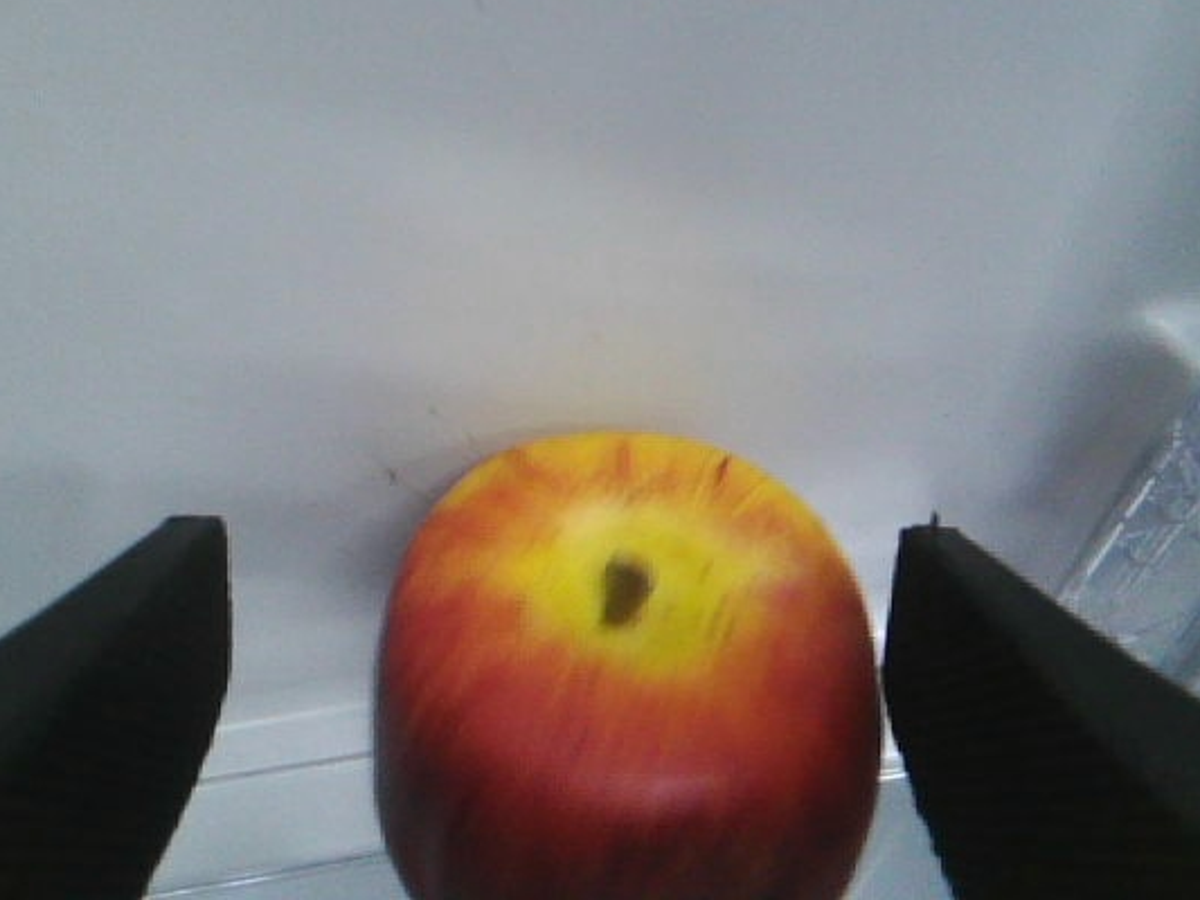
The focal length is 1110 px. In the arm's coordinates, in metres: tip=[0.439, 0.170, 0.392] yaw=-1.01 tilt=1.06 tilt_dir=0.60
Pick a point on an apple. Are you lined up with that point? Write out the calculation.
Apple: at (627, 696)
Spot straight below the gripper: (570, 647)
Gap right in the picture ≈ 0.006 m
Gap up in the picture ≈ -0.006 m
Picture right, in the arm's axes = (cos(yaw), sin(yaw)) = (cos(-1.01), sin(-1.01)) = (0.532, -0.847)
Picture up, in the arm's axes = (-sin(yaw), cos(yaw)) = (0.847, 0.532)
Move = gap right × picture right + gap up × picture up = 0.006 × (0.532, -0.847) + (-0.006) × (0.847, 0.532) = (-0.002, -0.008) m
New position = tip + move = (0.439, 0.170) + (-0.002, -0.008) = (0.437, 0.162) m
Distance to move = √((-0.002)² + (-0.008)²) = 0.008 m
Lined up (within 0.02 m)? 0.008 < 0.02, so yes
